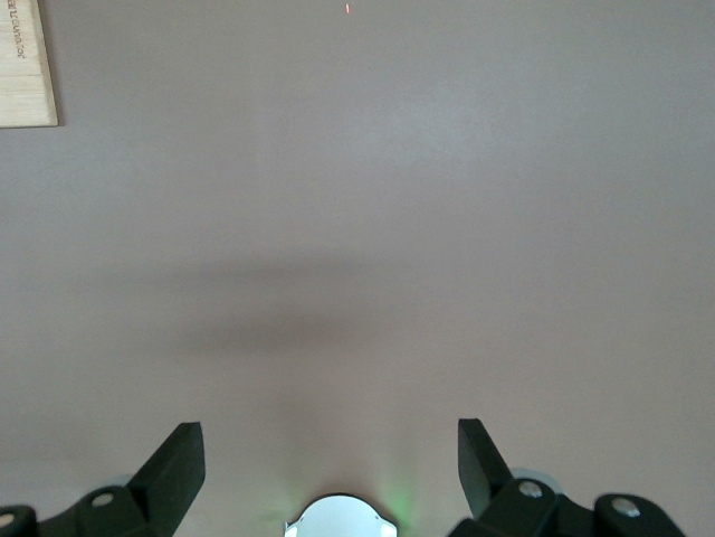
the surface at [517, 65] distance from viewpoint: 0.583 m
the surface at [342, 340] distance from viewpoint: 0.667 m
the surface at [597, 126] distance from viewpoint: 0.595 m
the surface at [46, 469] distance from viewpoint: 0.725 m
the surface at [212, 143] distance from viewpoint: 0.613 m
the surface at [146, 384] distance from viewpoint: 0.690 m
